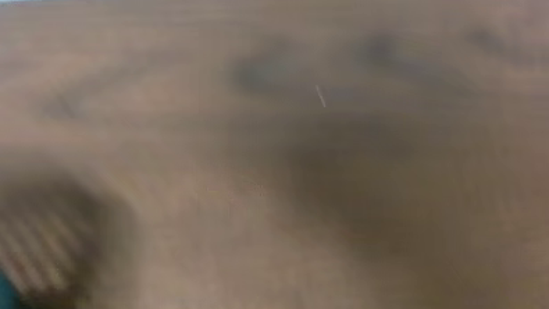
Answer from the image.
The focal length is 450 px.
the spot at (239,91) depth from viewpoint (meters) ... 0.321
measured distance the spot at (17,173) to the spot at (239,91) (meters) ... 0.162
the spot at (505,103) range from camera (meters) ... 0.314
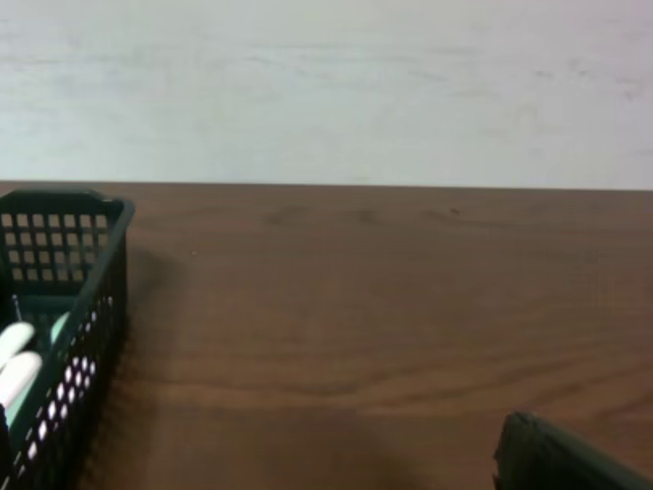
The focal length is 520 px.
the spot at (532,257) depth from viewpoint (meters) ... 0.510
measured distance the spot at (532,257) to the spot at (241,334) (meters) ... 0.287
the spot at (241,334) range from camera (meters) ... 0.377
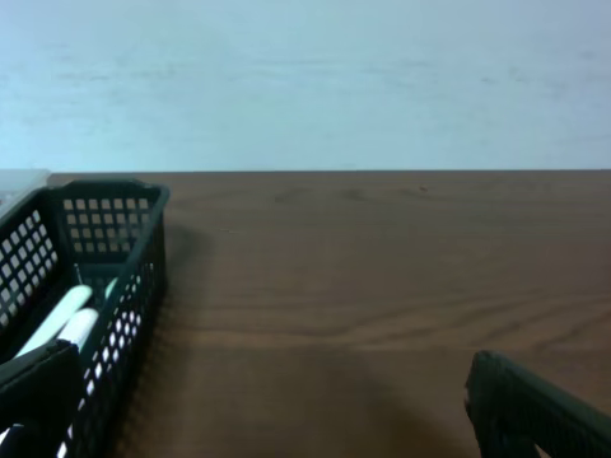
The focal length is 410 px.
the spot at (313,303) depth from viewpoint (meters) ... 0.370
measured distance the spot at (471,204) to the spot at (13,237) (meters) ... 0.505
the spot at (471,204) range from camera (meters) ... 0.541
